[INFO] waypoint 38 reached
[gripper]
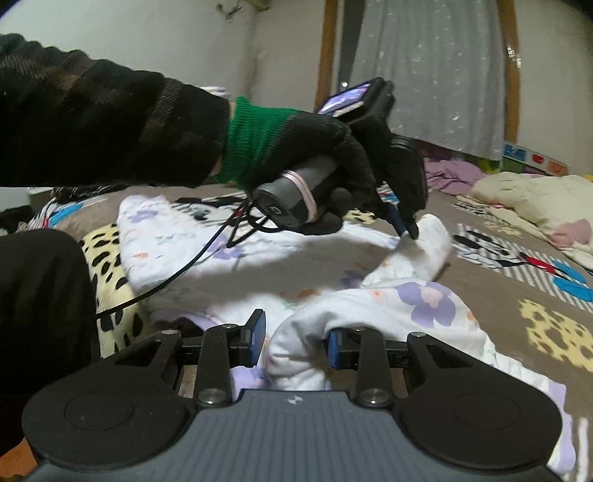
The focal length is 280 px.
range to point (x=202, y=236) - 32.8 centimetres
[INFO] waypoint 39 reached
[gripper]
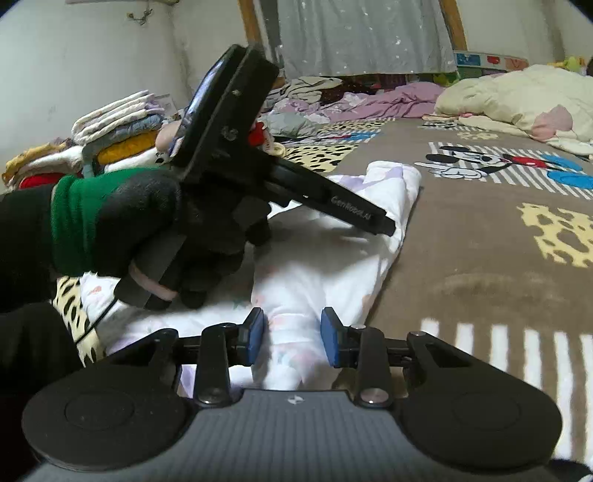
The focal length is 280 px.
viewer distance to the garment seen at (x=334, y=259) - 17.1 centimetres
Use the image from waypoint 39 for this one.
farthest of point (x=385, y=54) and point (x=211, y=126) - point (x=385, y=54)
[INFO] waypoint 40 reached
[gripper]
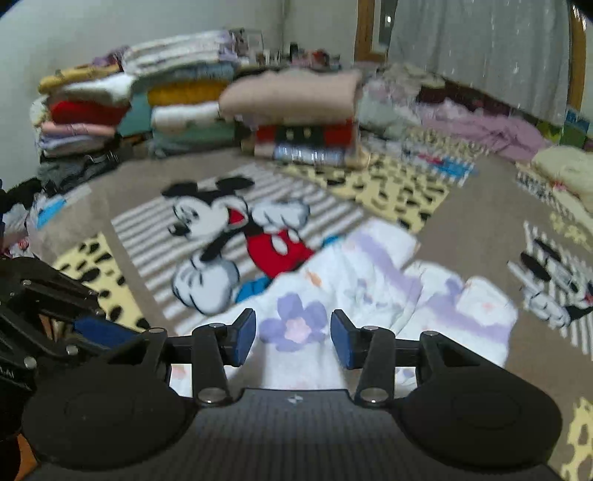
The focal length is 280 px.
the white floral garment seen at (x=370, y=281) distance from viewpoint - 21.8 centimetres
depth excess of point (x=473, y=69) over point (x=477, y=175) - 44.3 centimetres
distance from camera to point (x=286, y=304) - 19.5 centimetres
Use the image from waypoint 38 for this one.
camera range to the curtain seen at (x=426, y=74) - 140.1 centimetres
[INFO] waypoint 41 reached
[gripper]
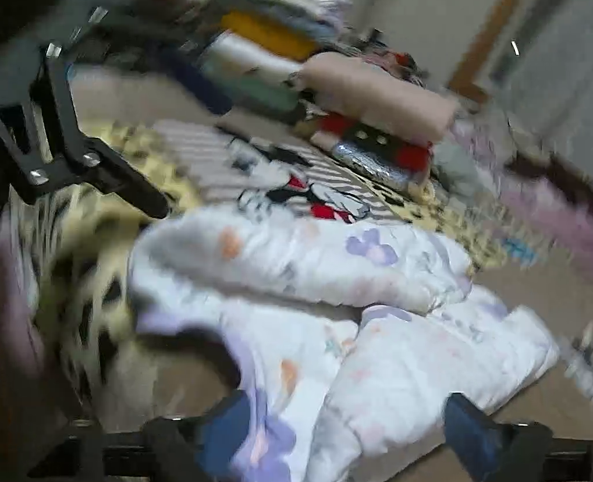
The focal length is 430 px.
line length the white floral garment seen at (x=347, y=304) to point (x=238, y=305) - 7.3 centimetres
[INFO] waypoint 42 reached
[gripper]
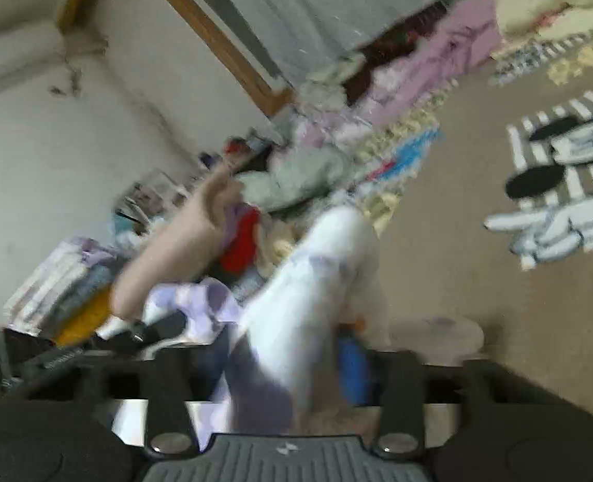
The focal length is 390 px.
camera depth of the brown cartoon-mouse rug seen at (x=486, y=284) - 24.5 centimetres
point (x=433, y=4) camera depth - 128.9 centimetres
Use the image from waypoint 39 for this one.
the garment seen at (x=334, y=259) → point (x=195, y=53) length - 263.2 centimetres
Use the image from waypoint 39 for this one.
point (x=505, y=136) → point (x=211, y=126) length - 83.8 centimetres
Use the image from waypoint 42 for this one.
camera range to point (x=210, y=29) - 186.6 centimetres
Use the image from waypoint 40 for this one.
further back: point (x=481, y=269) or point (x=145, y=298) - point (x=481, y=269)
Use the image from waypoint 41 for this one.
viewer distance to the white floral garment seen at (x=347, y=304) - 28.3 centimetres
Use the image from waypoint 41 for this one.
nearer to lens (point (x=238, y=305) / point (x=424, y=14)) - point (x=238, y=305)
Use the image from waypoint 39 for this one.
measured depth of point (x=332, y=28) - 133.9 centimetres
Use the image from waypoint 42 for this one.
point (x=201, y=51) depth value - 197.0 centimetres
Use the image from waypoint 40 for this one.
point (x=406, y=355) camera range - 8.4 centimetres
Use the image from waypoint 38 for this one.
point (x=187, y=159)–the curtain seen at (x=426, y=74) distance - 191.4 centimetres
